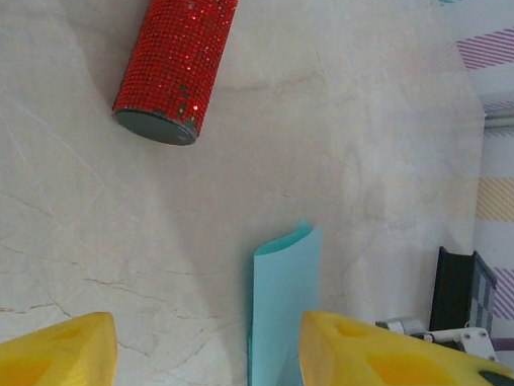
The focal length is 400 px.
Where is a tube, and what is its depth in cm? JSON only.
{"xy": [184, 28], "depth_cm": 16.7}
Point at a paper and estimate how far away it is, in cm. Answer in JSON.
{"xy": [284, 293], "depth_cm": 28.3}
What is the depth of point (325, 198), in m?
0.323
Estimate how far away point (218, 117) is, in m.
0.233
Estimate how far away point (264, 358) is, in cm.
26.6
